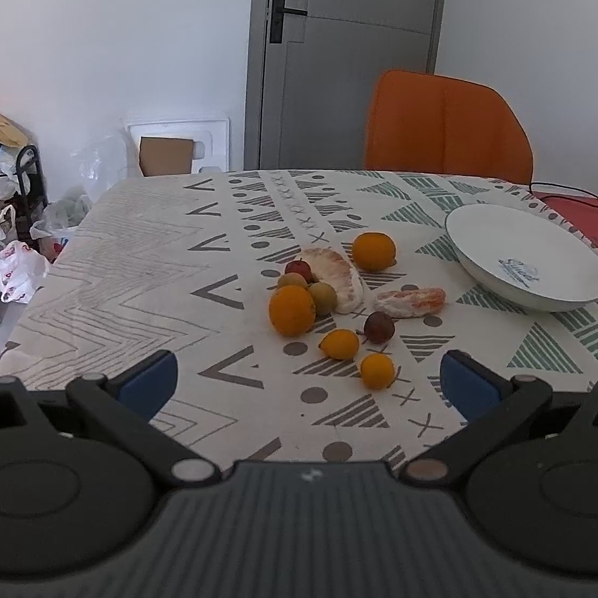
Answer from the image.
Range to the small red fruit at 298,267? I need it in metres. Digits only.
0.36
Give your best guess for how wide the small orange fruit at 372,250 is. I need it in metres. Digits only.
0.04
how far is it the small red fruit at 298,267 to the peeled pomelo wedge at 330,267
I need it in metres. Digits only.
0.03
